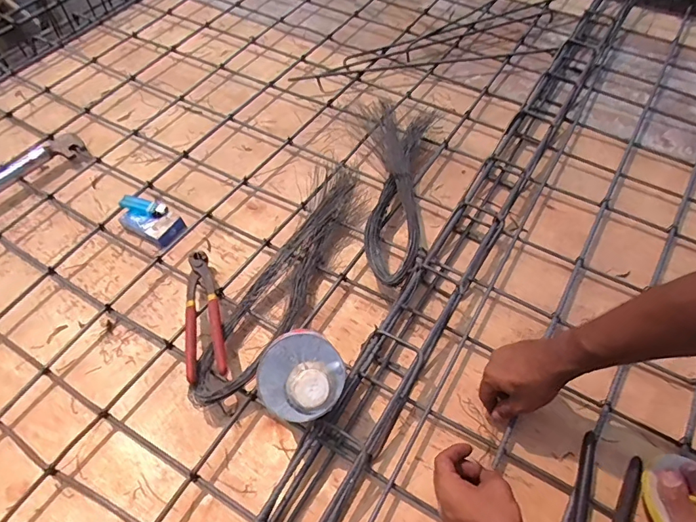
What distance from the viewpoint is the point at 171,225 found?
819 millimetres

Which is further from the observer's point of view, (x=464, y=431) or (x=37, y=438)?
(x=37, y=438)

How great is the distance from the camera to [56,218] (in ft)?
2.889

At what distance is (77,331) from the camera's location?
0.733m

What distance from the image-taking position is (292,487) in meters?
0.567

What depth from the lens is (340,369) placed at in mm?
550

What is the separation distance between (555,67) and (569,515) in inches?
37.70

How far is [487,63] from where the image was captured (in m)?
1.049

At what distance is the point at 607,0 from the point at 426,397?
3.953 feet

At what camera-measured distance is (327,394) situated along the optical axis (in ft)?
1.713

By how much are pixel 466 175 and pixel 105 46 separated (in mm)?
971

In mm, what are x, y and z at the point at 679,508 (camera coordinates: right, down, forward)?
(361, 270, 473)

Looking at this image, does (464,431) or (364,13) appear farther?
(364,13)

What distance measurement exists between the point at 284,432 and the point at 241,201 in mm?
433

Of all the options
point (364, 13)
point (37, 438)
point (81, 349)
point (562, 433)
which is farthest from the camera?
point (364, 13)

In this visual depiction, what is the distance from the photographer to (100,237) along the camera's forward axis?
0.840m

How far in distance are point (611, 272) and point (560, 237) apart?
0.098 meters

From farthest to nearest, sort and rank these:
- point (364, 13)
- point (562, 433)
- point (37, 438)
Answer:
point (364, 13) > point (37, 438) > point (562, 433)

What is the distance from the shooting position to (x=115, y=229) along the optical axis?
835 millimetres

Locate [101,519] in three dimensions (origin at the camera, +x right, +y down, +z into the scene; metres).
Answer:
(-0.297, 0.313, 0.573)

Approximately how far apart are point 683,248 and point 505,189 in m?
0.304

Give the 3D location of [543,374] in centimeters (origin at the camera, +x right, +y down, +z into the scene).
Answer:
(21.6, 12.5, 48.8)
